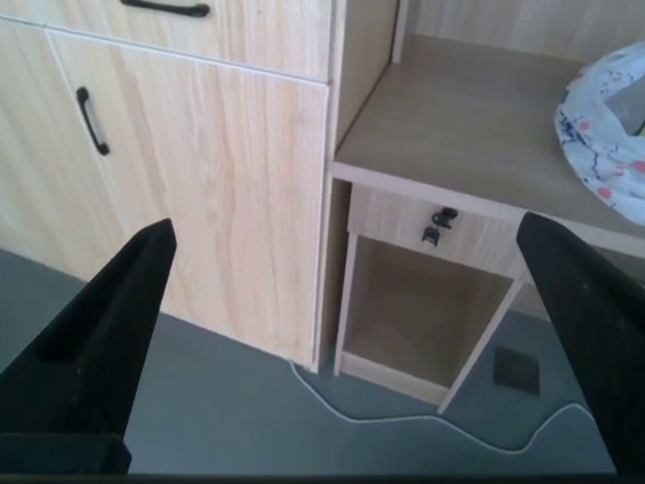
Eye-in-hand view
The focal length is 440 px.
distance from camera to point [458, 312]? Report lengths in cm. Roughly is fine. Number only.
106
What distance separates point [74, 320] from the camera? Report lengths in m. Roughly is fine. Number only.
0.09
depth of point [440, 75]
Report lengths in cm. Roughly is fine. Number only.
75
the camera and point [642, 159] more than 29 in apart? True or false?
false
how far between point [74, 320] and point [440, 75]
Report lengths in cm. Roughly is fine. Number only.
76
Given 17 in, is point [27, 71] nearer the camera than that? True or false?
false
